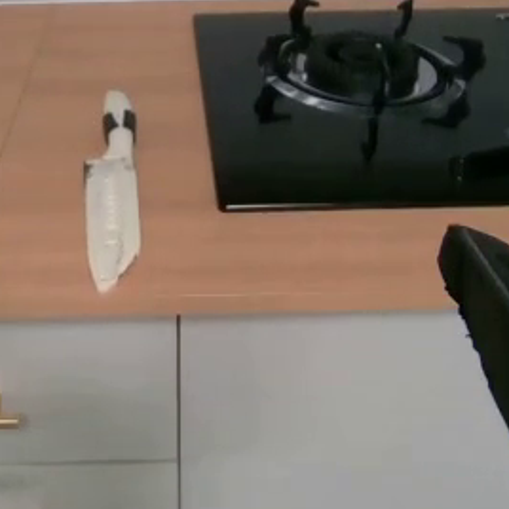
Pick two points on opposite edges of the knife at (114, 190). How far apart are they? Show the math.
Actual size ~ 3.9 cm
Endpoints: (84, 190), (137, 190)
Size in the image = 137 - 84 = 53 px
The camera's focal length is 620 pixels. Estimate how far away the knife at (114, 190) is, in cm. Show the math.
Depth = focal length * actual size / size in the image = 620 * 3.9 / 53 = 45.6 cm
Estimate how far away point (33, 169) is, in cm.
49.5
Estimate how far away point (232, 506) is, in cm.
69.1
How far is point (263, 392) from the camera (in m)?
0.507
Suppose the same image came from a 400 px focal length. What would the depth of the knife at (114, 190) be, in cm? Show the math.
Depth = focal length * actual size / size in the image = 400 * 3.9 / 53 = 29.4 cm
